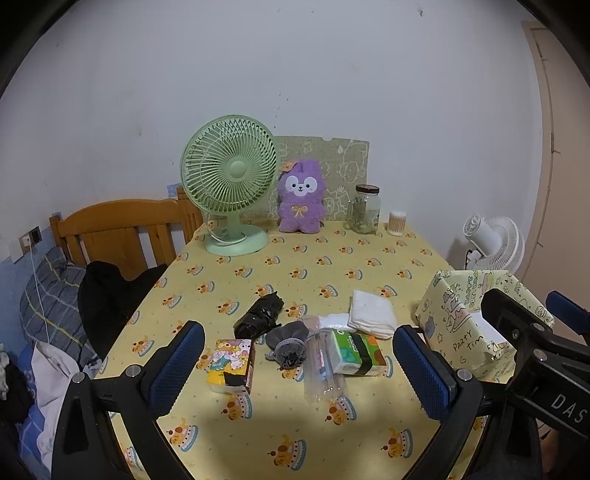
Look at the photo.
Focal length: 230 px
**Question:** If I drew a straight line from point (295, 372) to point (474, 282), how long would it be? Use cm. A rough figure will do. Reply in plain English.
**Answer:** 31 cm

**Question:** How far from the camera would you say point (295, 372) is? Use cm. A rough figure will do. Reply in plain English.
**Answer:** 26 cm from the camera.

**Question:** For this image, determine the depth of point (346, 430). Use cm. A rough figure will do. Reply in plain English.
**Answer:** Close to 19 cm.

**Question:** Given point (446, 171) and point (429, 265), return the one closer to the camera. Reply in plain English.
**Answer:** Point (429, 265) is nearer the lens.

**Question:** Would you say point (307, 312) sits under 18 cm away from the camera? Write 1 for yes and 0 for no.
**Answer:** 0

